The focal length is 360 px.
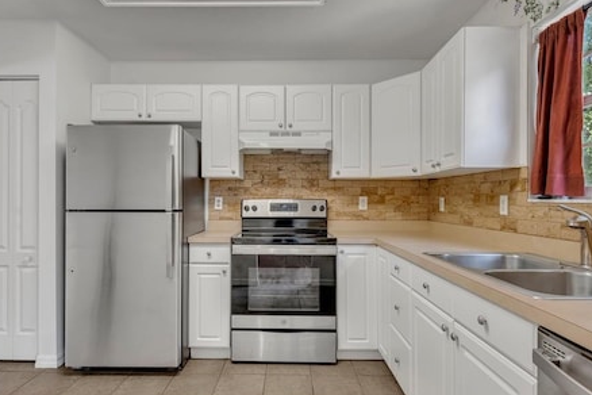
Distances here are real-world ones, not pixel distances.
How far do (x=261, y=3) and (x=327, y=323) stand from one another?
2.23m

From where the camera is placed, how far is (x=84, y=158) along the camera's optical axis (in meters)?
2.46

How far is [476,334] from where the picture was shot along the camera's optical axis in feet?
4.42

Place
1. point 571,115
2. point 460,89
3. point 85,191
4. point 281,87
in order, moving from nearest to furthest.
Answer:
point 571,115 → point 460,89 → point 85,191 → point 281,87

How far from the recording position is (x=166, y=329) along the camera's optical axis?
2.49m

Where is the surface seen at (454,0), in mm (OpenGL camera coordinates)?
(1012, 1259, -2373)

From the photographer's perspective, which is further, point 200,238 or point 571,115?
point 200,238

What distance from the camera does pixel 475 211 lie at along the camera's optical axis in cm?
255

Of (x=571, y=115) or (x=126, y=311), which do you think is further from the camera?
(x=126, y=311)

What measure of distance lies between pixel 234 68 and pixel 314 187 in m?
1.31

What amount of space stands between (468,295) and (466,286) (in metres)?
0.04

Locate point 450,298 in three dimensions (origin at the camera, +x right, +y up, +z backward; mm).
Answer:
(641, -419, -1541)

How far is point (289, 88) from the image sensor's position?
303 cm

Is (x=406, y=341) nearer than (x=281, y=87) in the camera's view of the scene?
Yes

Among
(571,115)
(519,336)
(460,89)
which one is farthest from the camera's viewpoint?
(460,89)

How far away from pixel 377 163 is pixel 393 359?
57.2 inches

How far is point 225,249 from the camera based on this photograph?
2703 mm

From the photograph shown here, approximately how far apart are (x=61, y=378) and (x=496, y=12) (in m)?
3.69

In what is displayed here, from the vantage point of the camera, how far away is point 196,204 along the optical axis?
299cm

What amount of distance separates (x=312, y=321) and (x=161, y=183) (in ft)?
4.81

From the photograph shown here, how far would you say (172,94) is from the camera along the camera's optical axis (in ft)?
9.91

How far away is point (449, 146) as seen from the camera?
2.20 meters

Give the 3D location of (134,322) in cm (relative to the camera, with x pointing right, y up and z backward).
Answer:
(-112, -87, -248)
